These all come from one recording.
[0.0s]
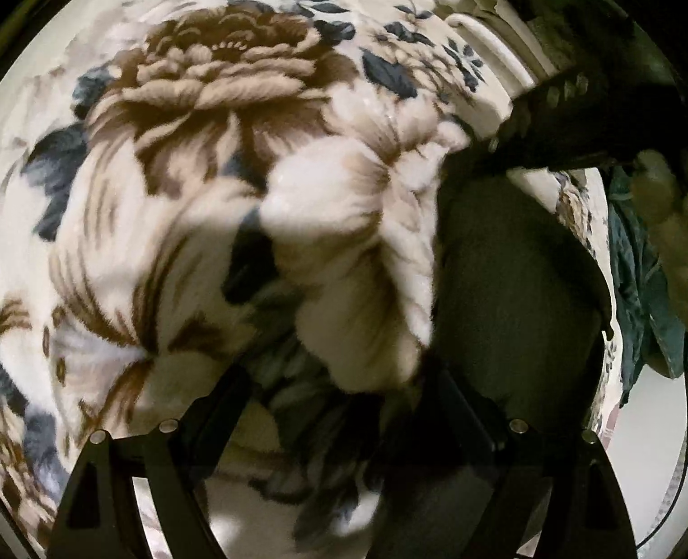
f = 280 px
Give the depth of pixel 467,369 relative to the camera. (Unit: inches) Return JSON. {"estimate_in": 5.0}
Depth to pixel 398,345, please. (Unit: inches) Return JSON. {"estimate_in": 4.9}
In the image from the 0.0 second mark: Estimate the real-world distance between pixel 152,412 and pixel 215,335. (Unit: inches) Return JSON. {"estimate_in": 1.6}
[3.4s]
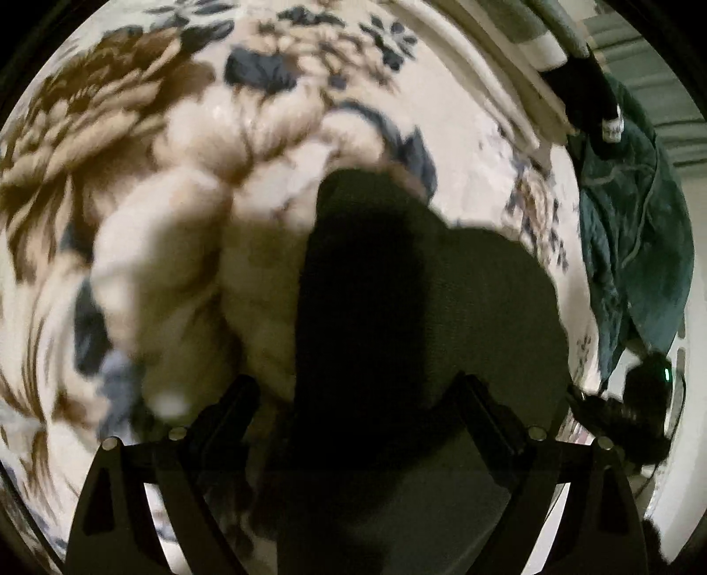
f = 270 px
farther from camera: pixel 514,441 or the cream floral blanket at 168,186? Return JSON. {"estimate": "cream floral blanket at 168,186"}
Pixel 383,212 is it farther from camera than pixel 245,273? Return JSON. {"estimate": true}
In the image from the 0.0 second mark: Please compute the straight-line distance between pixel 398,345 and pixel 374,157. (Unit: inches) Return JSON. {"estimate_in": 3.7}
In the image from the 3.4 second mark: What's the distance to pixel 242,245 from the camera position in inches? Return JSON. {"estimate_in": 4.3}
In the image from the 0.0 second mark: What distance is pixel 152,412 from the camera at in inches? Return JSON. {"estimate_in": 3.0}
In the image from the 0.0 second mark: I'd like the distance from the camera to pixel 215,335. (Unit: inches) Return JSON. {"estimate_in": 3.7}
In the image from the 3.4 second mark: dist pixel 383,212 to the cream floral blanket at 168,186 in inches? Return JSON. {"estimate_in": 4.0}
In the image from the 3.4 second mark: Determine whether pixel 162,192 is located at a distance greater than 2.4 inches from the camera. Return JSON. {"estimate": true}
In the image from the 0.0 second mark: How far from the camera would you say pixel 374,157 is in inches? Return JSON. {"estimate_in": 5.3}
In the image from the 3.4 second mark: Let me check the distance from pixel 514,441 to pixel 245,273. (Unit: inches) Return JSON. {"estimate_in": 4.7}
